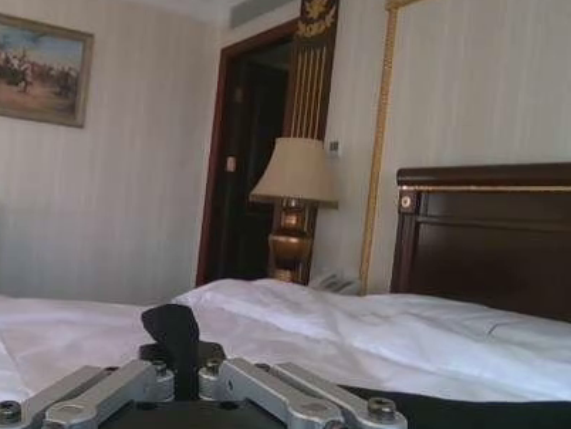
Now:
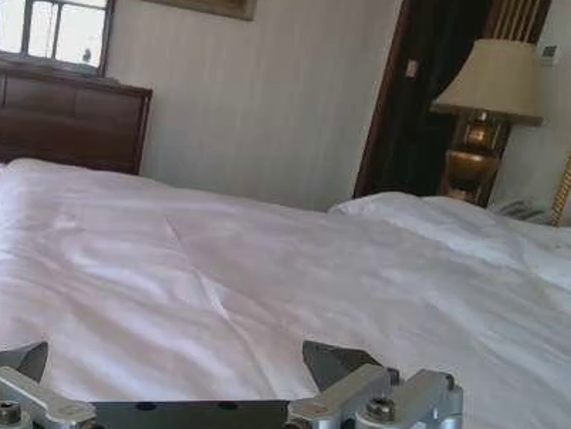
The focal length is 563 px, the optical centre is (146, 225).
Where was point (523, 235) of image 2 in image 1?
[336, 307]
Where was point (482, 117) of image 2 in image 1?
[292, 203]
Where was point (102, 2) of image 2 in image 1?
out of view
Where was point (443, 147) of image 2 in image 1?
[266, 232]
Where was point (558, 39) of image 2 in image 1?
[339, 135]
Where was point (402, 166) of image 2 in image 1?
[235, 252]
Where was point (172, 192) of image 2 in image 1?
[9, 304]
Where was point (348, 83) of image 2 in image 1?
[178, 179]
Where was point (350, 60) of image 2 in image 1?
[177, 159]
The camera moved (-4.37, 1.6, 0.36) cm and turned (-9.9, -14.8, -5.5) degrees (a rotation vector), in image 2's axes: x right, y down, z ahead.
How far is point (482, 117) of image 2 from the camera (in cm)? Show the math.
In image 1: (292, 203)
Lens distortion: small
With the camera's turn undone = (292, 203) rotated by (9.9, 14.8, 5.5) degrees = (475, 119)
Parallax in x = 475 - 482 = -7 px, too small to triangulate
Estimated depth ≈ 242.9 cm
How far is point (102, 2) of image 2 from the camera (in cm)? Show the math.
In image 1: out of view, so can't triangulate
Estimated depth ≈ 322.2 cm
